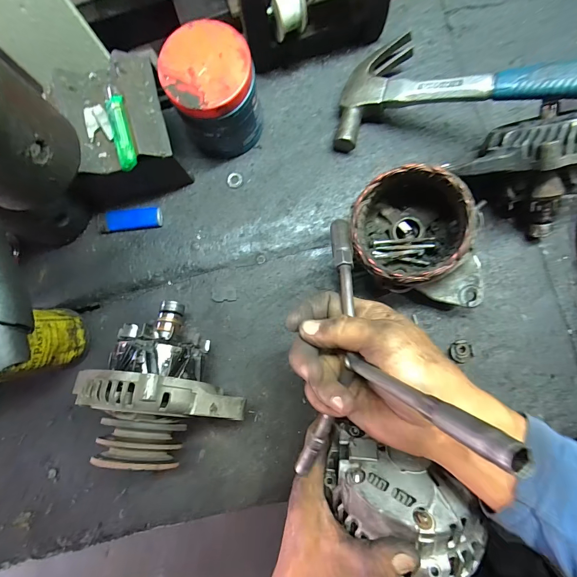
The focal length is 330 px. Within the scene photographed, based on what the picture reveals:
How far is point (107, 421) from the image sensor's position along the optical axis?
12.24 inches

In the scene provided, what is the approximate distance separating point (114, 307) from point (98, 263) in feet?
0.193

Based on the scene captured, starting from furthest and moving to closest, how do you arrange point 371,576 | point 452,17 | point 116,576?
point 116,576 > point 452,17 > point 371,576

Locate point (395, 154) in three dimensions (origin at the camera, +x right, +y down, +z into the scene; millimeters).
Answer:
(132, -166, 410)

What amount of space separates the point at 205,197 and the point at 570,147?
37.5 cm

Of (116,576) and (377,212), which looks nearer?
(377,212)

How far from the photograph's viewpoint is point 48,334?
1.160 feet

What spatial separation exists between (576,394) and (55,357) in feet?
1.903

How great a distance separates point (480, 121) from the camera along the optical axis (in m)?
0.413

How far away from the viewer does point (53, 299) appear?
42.5 centimetres

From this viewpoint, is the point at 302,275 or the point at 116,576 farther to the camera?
the point at 116,576

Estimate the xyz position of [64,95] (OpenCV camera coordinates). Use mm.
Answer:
(-231, -198, 340)

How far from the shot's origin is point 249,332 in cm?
40.3

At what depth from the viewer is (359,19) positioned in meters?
0.401

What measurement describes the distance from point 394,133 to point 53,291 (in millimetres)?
476

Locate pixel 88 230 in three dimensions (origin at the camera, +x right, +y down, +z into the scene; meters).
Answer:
(-0.255, -0.074, 0.422)

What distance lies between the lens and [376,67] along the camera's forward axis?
0.394 metres

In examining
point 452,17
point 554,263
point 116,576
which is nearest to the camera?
point 554,263

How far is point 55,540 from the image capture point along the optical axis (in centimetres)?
40.1

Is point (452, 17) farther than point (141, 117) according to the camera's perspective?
Yes

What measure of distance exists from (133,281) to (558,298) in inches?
19.91

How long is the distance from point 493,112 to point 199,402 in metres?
0.485

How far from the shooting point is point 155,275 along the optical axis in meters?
0.413
